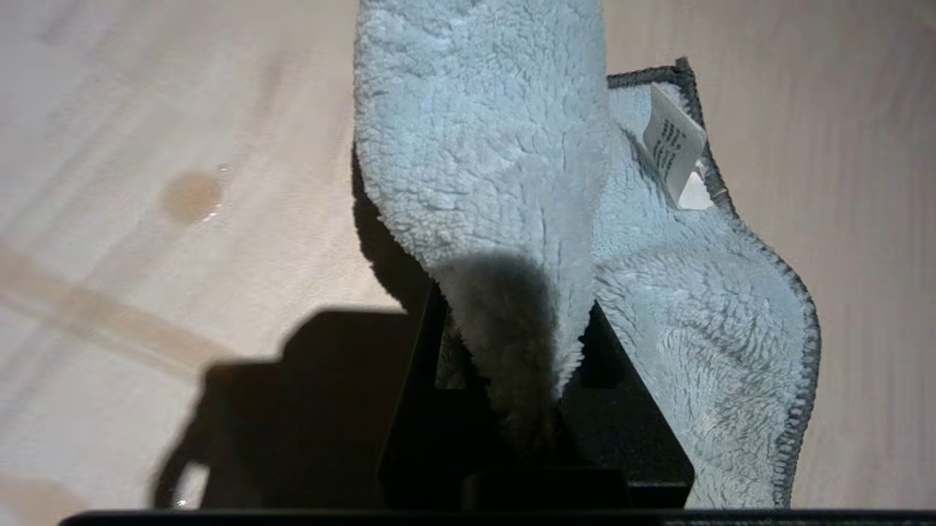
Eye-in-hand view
Would the brown drop go between two walls 1.3 inches apart? (Y/N)
Answer:
Y
From where this photo was taken, how far away is the brown drop in inches? Just the number.
Answer:
4.8
